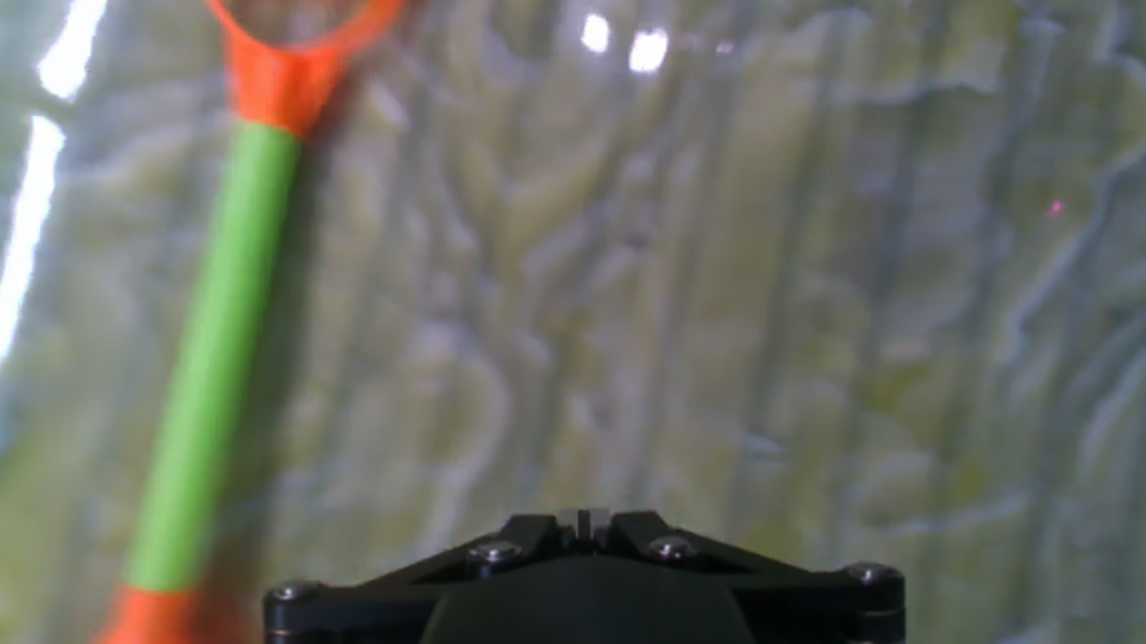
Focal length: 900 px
What's the overall length of the green shaft? A rough figure will do. -> About 169 mm
What's the camera's distance to the green shaft? A rough figure will do. -> About 327 mm
